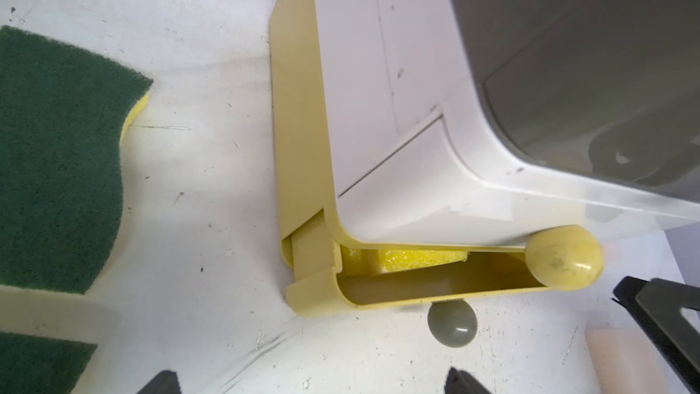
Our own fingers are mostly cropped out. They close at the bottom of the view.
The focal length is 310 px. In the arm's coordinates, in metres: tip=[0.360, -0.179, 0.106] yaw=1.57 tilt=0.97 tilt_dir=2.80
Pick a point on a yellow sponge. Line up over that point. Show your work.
Yellow sponge: at (390, 261)
Spot straight below the gripper: (243, 375)
Gap right in the picture ~ 0.064 m
Gap up in the picture ~ 0.055 m
Picture right, in the arm's axes = (cos(yaw), sin(yaw)) = (cos(1.57), sin(1.57)) = (0.001, 1.000)
Picture up, in the arm's axes = (-sin(yaw), cos(yaw)) = (-1.000, 0.001)
Move = gap right * picture right + gap up * picture up = 0.064 * (0.001, 1.000) + 0.055 * (-1.000, 0.001) = (-0.055, 0.064) m
Goal = tip + move = (0.360, -0.179) + (-0.055, 0.064) = (0.305, -0.115) m
Length of the move = sqrt((-0.055)**2 + 0.064**2) = 0.084 m
Lined up before moving (within 0.02 m)? 0.084 >= 0.02, so no
